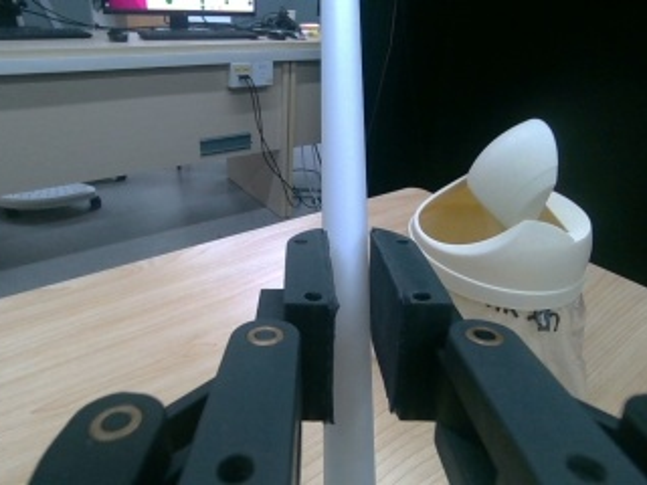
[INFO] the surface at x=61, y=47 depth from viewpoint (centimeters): 126
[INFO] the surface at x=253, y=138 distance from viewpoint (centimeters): 171
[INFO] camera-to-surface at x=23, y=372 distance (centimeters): 37
